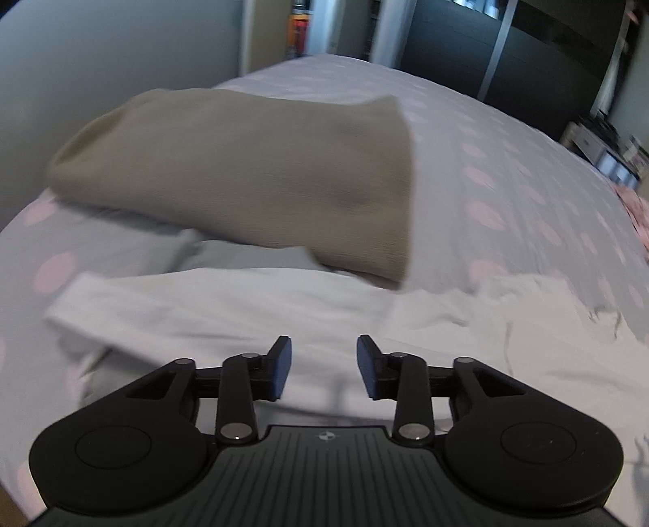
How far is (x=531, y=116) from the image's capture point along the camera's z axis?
1610mm

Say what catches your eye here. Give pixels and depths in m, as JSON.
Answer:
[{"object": "folded beige fleece garment", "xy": [252, 174], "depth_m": 0.291}]

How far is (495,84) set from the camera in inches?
62.77

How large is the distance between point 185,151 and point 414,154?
0.421 m

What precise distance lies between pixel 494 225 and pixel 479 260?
11.4cm

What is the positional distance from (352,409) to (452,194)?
403mm

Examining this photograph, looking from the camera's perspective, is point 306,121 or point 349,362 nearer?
point 349,362

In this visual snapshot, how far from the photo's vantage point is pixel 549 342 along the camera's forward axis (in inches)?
11.63

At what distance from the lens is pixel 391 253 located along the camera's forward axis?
29.3 cm

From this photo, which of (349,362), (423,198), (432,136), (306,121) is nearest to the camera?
(349,362)

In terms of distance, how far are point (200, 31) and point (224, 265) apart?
5.133ft

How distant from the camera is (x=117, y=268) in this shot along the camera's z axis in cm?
27.1

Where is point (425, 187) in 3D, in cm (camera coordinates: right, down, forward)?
(15.9, -14.0, 46.8)

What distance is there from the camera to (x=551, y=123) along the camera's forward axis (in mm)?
1568

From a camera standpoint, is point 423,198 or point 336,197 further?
point 423,198

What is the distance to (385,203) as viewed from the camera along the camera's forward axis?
313mm

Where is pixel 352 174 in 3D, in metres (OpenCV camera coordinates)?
(0.025, -0.103, 0.309)

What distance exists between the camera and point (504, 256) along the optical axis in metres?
0.394
